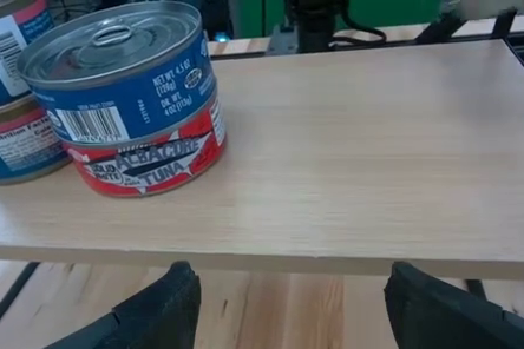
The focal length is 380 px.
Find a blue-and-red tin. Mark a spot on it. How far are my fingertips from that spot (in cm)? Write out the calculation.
Where the fingertips would meet: pixel (291, 282), depth ~ 11.0 cm
Blue-and-red tin: pixel (130, 100), depth ~ 15.3 cm
Forward = object depth - fingertip depth = 15.3 - 11.0 = 4.3 cm
Right of the fingertips ~ -6.1 cm
Down from the fingertips ~ -6.5 cm
Distance = sqrt(forward**2 + right**2 + down**2) = sqrt(4.3**2 + (-6.1)**2 + (-6.5)**2) = 9.9 cm
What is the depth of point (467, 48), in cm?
26.7
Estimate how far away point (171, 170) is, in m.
0.18
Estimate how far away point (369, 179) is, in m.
0.17
